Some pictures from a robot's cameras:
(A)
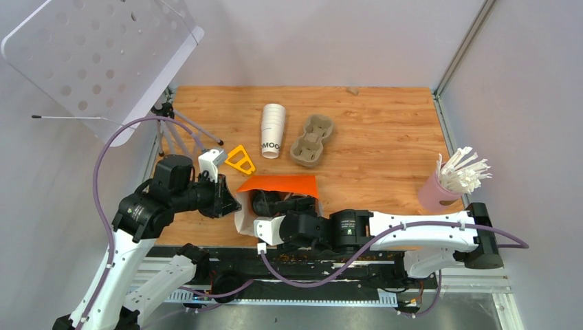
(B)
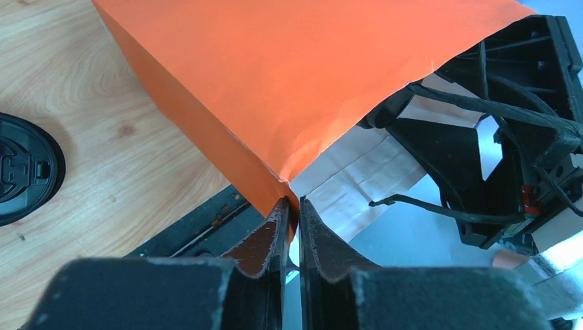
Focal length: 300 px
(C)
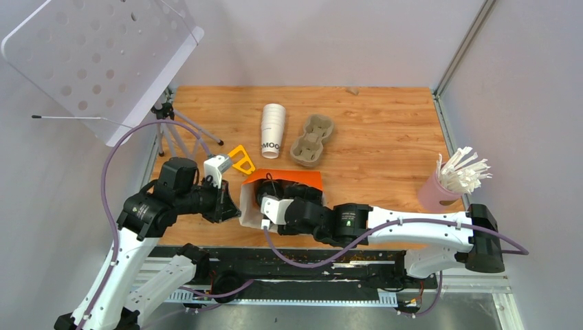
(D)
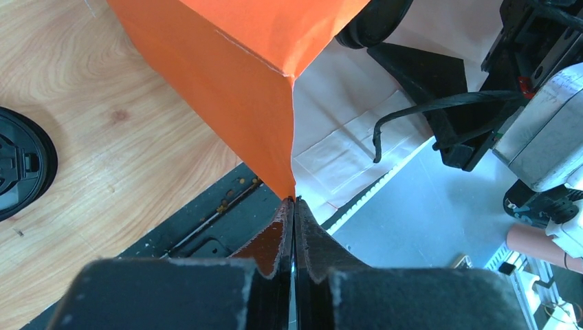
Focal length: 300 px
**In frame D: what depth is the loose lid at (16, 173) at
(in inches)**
9

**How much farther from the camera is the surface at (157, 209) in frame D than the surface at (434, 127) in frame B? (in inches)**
3

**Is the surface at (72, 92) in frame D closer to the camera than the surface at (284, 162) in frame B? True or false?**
false

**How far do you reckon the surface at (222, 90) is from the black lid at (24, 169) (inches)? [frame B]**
9

